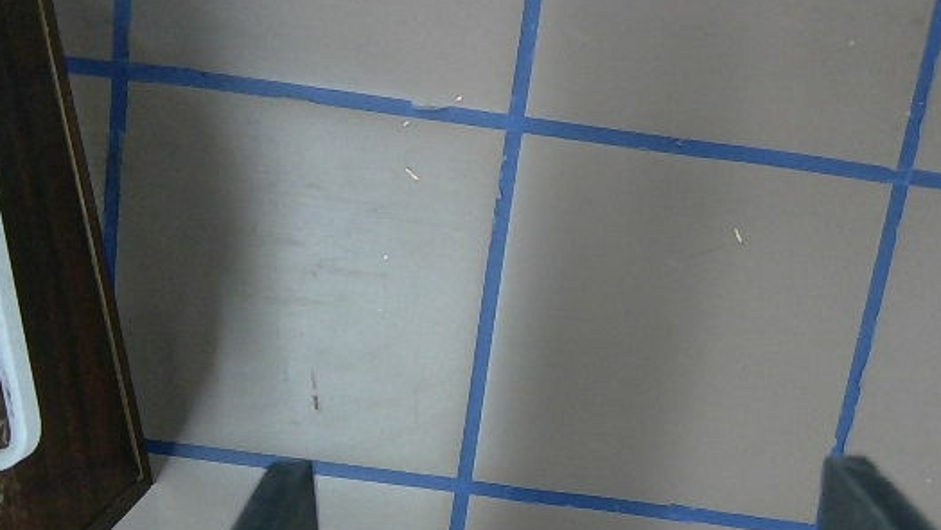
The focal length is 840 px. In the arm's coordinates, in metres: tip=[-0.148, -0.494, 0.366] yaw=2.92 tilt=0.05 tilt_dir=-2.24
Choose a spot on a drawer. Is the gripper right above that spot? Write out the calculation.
Drawer: pixel (76, 300)
Going straight down, the gripper lands at: (526, 244)
Error right in the image ≈ -0.257 m
Error up in the image ≈ -0.021 m
Image right, in the arm's axes = (cos(yaw), sin(yaw)) = (cos(2.92), sin(2.92)) = (-0.976, 0.220)
Image up, in the arm's axes = (-sin(yaw), cos(yaw)) = (-0.220, -0.976)
Move = error right · image right + error up · image up = -0.257 · (-0.976, 0.220) + (-0.021) · (-0.220, -0.976) = (0.255, -0.036) m
Goal = tip + move = (-0.148, -0.494) + (0.255, -0.036) = (0.107, -0.530) m
Length of the move = √(0.255² + (-0.036)²) = 0.258 m
Lined up (within 0.02 m)? 0.258 ≥ 0.02, so no
